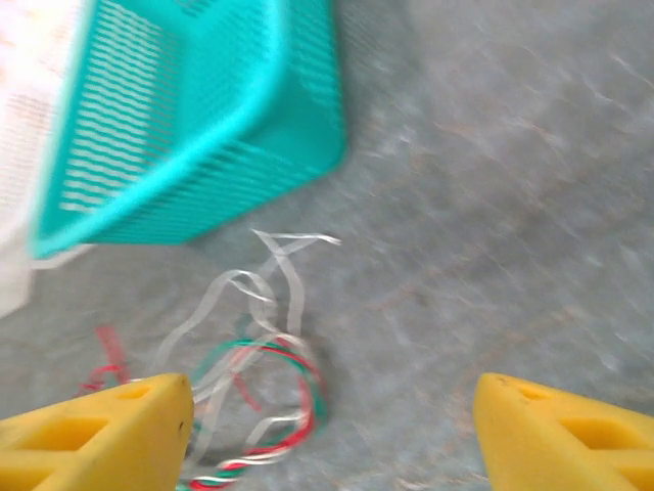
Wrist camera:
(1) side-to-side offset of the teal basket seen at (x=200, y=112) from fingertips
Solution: Left by 13.3 centimeters.
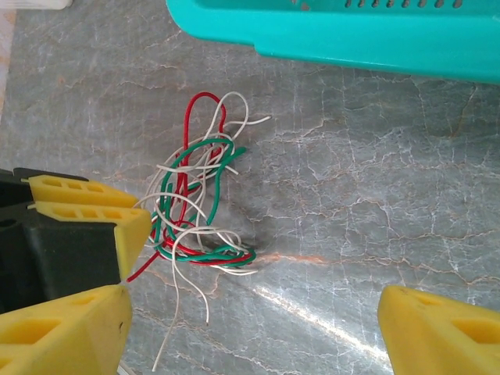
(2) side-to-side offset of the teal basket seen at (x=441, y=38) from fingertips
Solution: Right by 5.2 centimeters.
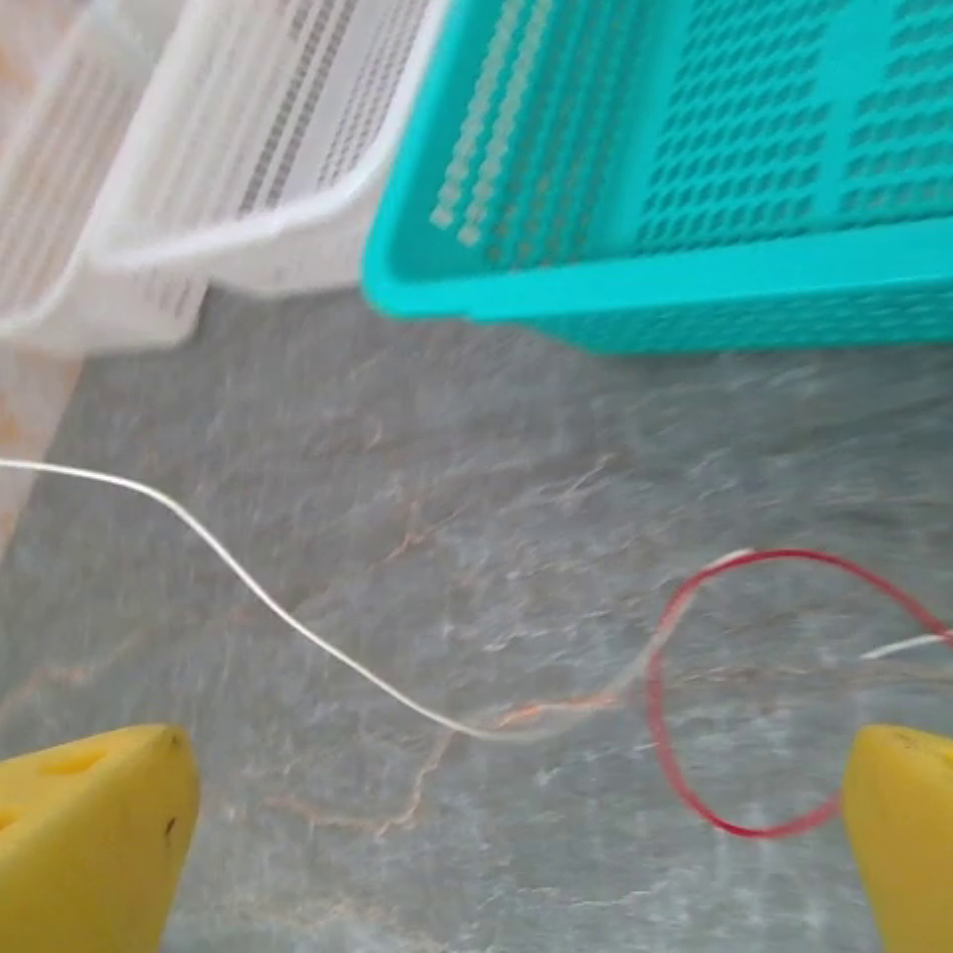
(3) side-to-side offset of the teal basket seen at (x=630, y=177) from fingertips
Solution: Right by 5.3 centimeters.
